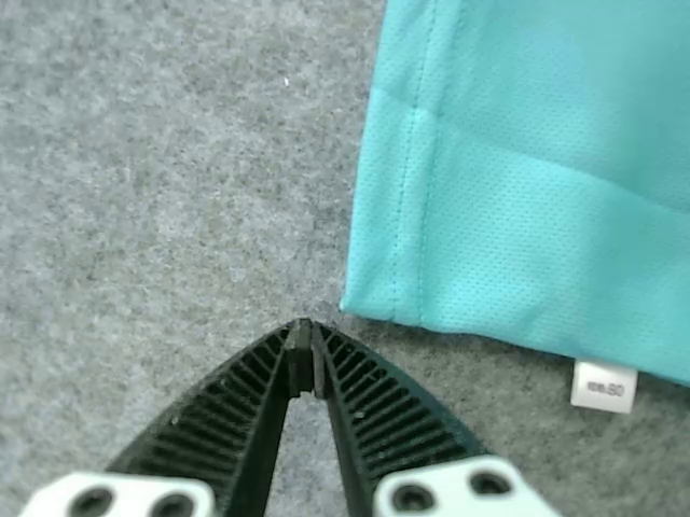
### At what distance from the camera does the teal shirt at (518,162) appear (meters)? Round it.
~0.12 m

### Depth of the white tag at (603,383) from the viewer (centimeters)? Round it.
~12 cm

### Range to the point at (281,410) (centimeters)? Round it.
~11 cm

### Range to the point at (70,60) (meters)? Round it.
~0.14 m

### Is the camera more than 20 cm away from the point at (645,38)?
no

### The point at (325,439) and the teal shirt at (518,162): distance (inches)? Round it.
~4 in

